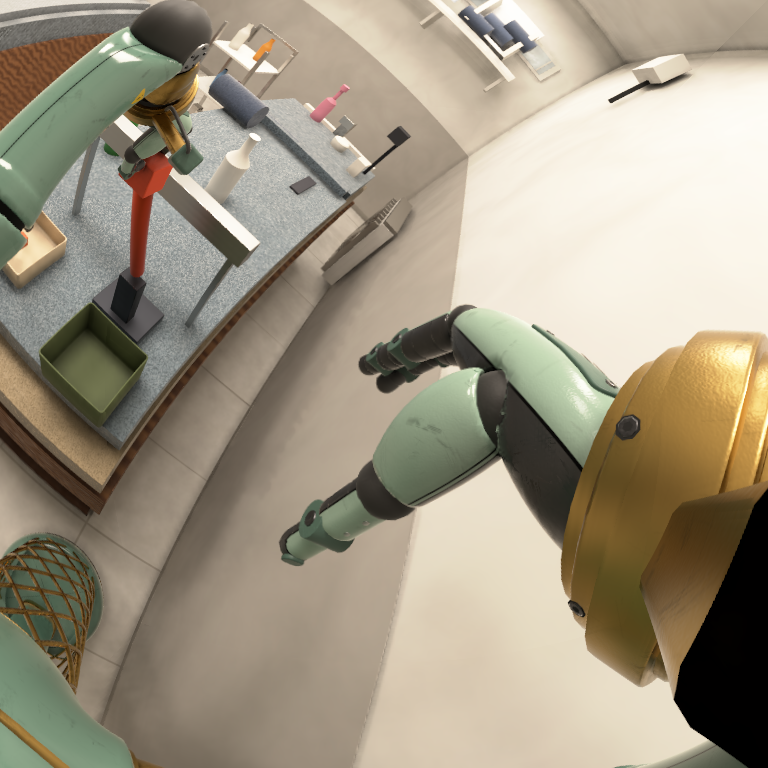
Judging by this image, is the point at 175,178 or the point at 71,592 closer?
the point at 175,178

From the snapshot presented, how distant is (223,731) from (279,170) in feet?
5.36

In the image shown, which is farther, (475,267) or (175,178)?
(475,267)

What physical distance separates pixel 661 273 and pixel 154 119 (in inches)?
23.34

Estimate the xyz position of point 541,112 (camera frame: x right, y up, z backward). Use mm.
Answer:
(1256, 2166, -2055)

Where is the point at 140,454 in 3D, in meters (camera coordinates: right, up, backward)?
(-0.985, -0.285, -1.185)

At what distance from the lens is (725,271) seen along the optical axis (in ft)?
0.93

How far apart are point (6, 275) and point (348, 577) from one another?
33.29 inches

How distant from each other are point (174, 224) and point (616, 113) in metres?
1.64

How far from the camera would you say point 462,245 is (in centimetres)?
103.4

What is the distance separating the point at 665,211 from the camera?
1.409 feet

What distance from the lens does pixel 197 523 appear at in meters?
1.08

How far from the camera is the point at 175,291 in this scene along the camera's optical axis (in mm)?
704

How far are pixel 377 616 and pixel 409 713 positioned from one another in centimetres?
12.9

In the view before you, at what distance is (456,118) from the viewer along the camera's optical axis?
2424mm

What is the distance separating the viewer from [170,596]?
2.712 ft

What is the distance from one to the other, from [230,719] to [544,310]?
0.84 meters

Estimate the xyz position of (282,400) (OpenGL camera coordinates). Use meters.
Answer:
(-0.377, -0.061, -1.283)

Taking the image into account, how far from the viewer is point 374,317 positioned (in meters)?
1.15

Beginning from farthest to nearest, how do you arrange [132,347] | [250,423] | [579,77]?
[579,77] → [250,423] → [132,347]

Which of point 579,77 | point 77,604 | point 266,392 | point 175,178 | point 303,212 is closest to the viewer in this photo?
point 175,178

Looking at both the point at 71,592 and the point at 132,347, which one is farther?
the point at 71,592

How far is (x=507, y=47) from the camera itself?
5.747ft
